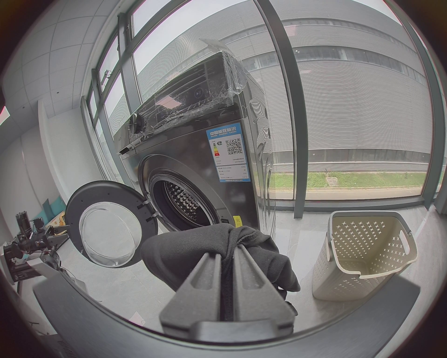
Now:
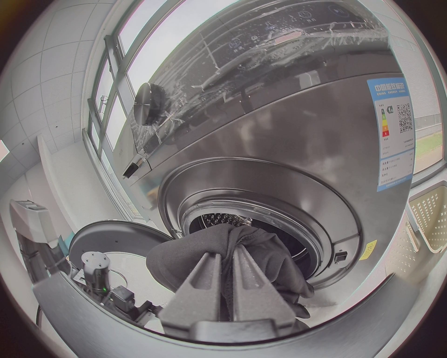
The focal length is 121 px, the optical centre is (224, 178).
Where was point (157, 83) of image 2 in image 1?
[140, 114]
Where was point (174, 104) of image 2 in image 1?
[145, 129]
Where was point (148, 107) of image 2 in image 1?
[136, 124]
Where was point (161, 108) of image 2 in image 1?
[141, 128]
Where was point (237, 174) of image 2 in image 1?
[168, 162]
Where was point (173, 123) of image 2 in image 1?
[145, 136]
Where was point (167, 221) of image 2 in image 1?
[142, 185]
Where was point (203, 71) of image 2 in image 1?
[154, 121]
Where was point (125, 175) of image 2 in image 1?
[120, 152]
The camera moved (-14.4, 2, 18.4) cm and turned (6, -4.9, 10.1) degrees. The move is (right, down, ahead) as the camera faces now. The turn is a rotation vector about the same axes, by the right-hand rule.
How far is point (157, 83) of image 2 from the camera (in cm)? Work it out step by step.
Same point in image 1: (140, 114)
Lens distortion: too large to triangulate
Depth ≈ 12.0 cm
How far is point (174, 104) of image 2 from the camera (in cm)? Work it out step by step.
Same point in image 1: (145, 129)
Lens distortion: too large to triangulate
Depth ≈ 11.6 cm
